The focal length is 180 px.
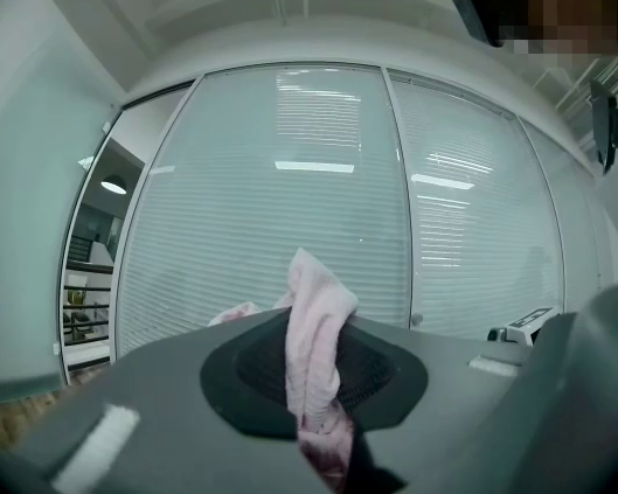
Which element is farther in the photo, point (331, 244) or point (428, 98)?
point (428, 98)

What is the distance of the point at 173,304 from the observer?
1.744 feet

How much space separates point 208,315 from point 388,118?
1.058 m

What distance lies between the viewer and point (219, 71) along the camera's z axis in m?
0.727

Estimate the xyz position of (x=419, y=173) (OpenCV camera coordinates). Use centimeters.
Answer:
(43.4, -27.6, 58.1)

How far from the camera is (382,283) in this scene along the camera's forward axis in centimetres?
52.6

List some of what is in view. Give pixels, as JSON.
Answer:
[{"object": "pink cloth", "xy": [317, 367]}]

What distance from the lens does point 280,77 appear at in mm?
691

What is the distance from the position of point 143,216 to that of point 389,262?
98.5 centimetres

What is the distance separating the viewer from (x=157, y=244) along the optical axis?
0.565 m

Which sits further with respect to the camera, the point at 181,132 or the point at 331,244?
the point at 181,132

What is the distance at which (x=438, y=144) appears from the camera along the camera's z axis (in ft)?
1.988

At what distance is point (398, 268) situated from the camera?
1.741 ft

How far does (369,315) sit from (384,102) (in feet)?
3.041

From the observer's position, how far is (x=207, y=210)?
1.900 ft

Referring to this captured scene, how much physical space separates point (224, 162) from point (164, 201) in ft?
1.012

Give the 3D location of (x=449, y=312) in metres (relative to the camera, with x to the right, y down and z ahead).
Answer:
(0.472, 0.234, 0.501)
